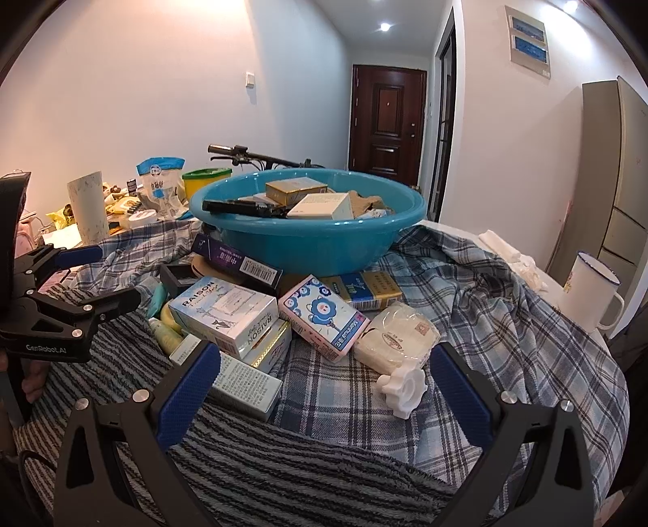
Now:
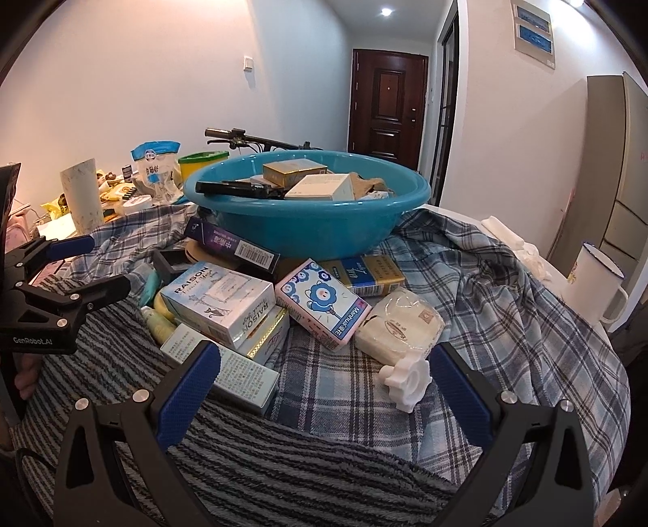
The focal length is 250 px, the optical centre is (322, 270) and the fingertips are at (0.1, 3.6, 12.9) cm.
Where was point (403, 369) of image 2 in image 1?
[399, 377]
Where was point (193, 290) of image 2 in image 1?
[200, 303]
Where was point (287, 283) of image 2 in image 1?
[290, 298]
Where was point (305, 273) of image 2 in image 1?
[306, 288]
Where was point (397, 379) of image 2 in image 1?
[393, 386]
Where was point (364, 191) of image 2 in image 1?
[363, 209]
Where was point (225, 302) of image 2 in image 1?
[231, 315]
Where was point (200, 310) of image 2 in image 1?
[207, 322]
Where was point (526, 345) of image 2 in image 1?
[520, 354]
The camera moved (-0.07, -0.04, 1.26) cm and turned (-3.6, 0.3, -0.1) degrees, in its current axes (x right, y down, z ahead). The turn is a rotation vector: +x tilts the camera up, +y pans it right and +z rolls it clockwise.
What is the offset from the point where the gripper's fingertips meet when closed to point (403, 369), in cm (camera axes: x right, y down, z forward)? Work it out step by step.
Match in image 1: (399, 377)
Lens distortion: too large to triangulate
Estimated depth ≈ 14.9 cm
Right of the camera ≈ 5.3 cm
Down from the camera ≈ 6.4 cm
From the fingertips = (right, down, depth) - fingertips = (5.3, 6.4, 14.9) - (0.1, 3.6, 12.9) = (5.2, 2.8, 2.0) cm
Would closing now pinch that exact spot? no
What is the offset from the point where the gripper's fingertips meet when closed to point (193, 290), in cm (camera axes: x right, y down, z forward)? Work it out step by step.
Match in image 1: (200, 303)
Lens distortion: too large to triangulate
Estimated depth ≈ 18.4 cm
Right of the camera ≈ -10.5 cm
Down from the camera ≈ 1.6 cm
From the fingertips = (right, down, depth) - fingertips = (-10.5, 1.6, 18.4) - (0.1, 3.6, 12.9) = (-10.6, -2.0, 5.5) cm
Would closing now pinch that exact spot? no
